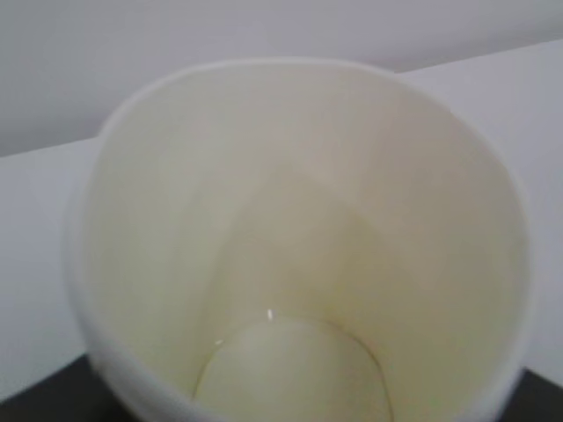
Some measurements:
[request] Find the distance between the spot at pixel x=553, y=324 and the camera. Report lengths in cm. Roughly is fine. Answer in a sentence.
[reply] The camera sees the spot at pixel x=553, y=324 at a depth of 14 centimeters.
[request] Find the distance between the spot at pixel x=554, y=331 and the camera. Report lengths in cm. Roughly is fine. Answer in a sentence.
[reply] The spot at pixel x=554, y=331 appears at a camera distance of 14 centimeters.
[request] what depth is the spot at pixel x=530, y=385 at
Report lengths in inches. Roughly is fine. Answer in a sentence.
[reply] Along the camera's viewing axis, the spot at pixel x=530, y=385 is 3 inches out.
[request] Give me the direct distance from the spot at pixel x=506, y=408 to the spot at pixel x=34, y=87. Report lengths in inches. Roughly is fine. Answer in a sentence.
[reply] The 3D distance between the spot at pixel x=506, y=408 and the spot at pixel x=34, y=87 comes to 10 inches.
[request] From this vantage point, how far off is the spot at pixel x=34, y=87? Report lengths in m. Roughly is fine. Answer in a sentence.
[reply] Looking through the camera, the spot at pixel x=34, y=87 is about 0.24 meters away.
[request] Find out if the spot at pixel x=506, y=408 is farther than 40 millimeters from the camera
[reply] yep
